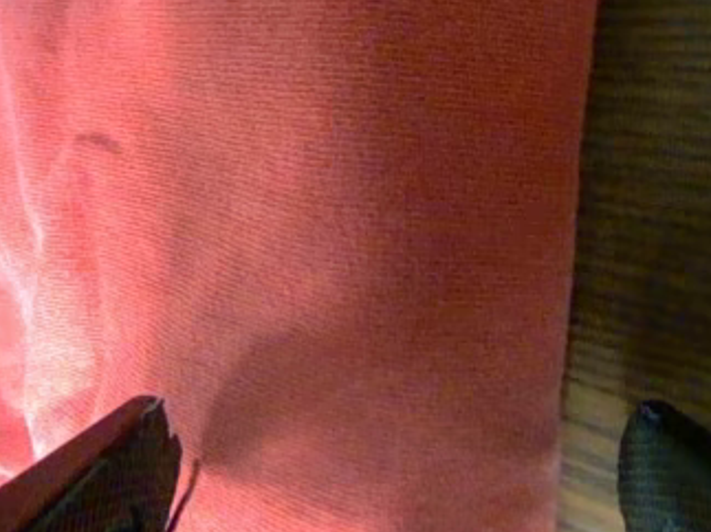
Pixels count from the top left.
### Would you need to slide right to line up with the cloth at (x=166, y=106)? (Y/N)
N

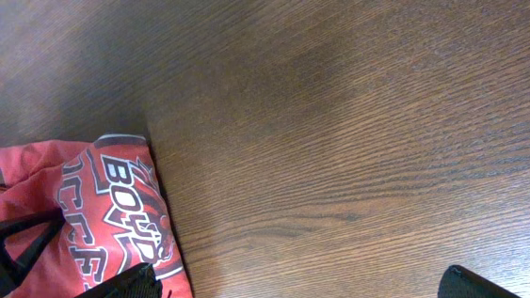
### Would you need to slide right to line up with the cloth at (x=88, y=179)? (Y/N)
N

